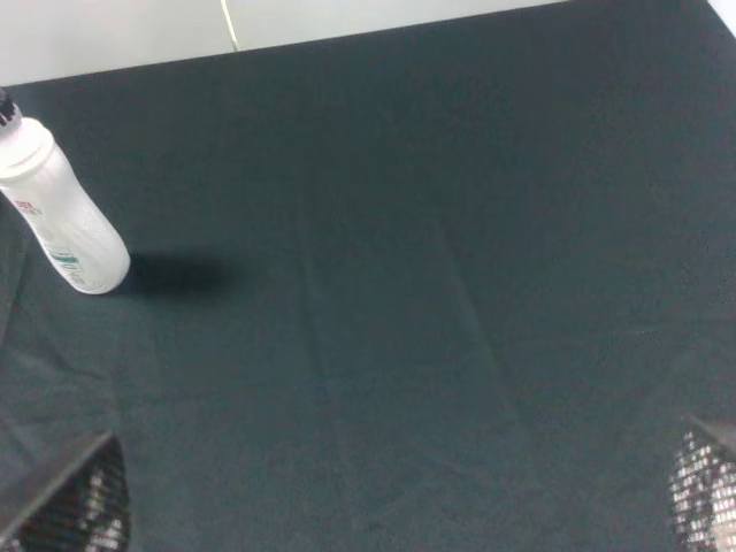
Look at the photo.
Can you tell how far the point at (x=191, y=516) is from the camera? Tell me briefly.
It's roughly 38.0 cm from the lens.
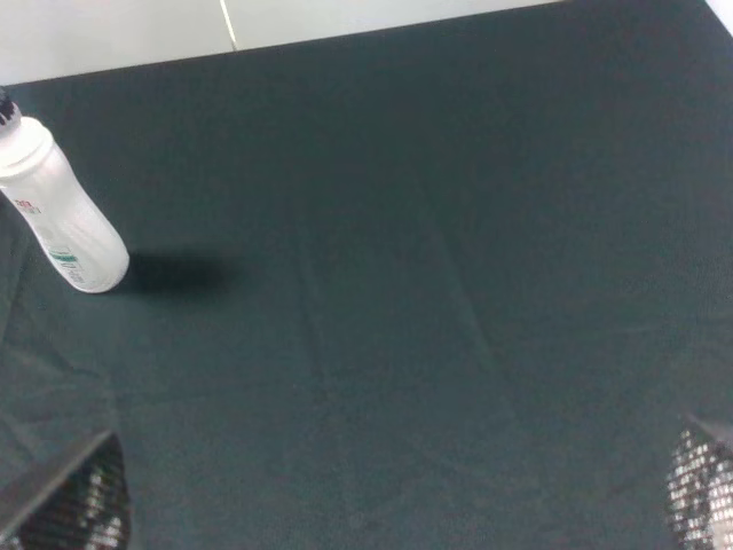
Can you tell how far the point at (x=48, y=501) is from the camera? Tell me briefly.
It's roughly 8.8 cm from the lens.
